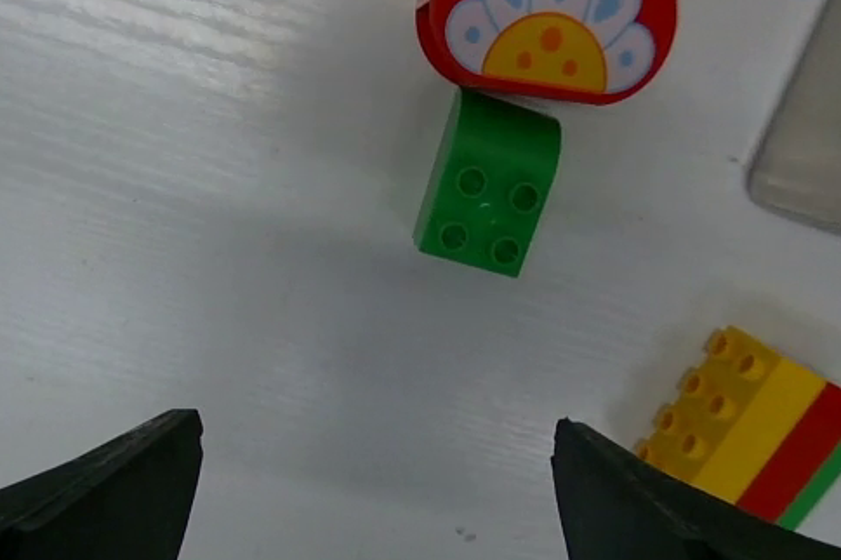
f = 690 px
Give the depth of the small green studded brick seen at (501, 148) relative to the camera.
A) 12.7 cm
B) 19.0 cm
B) 19.0 cm
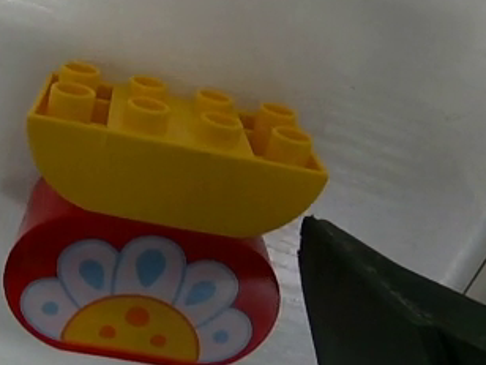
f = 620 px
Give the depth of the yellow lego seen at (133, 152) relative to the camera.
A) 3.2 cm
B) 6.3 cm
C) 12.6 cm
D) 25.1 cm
C) 12.6 cm
